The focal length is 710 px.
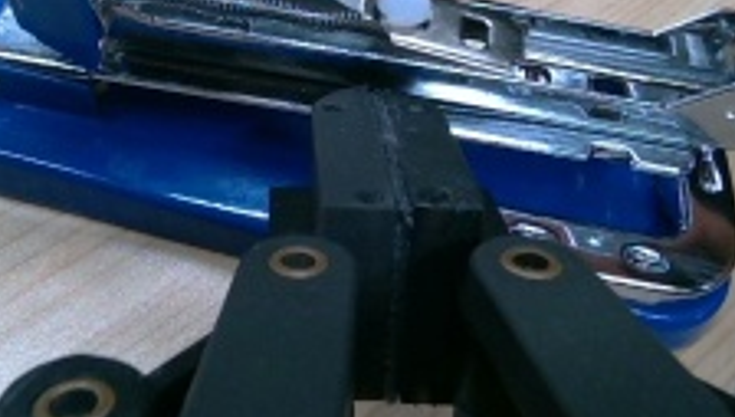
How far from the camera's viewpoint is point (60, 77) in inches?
4.08

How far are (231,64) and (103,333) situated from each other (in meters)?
0.045

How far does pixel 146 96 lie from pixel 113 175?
0.045 feet

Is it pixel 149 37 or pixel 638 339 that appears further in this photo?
pixel 149 37

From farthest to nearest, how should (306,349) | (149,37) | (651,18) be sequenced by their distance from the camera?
1. (651,18)
2. (149,37)
3. (306,349)

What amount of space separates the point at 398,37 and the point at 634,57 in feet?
0.119

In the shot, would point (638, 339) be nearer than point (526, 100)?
Yes

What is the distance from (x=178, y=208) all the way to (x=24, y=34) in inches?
1.46

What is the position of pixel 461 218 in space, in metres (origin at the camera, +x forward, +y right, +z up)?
(0.075, 0.009, -0.001)

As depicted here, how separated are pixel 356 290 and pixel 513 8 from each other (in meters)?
0.063

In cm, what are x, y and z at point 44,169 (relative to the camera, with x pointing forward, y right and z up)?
(10.5, -5.0, 0.6)

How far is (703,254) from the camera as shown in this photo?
4.54 inches

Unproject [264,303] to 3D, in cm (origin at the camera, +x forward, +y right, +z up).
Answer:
(6.2, -0.9, -0.8)

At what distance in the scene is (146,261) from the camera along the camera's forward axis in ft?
0.368

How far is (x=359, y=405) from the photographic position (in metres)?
0.109

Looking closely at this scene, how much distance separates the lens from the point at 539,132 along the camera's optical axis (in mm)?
111

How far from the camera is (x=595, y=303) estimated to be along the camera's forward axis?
0.218 ft

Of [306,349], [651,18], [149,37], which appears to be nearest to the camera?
[306,349]

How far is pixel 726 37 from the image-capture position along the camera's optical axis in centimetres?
10.9

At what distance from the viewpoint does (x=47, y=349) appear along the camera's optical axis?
102mm

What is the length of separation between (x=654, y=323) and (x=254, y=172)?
6.6cm

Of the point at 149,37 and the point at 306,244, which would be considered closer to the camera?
the point at 306,244

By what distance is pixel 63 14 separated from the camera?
3.83 inches
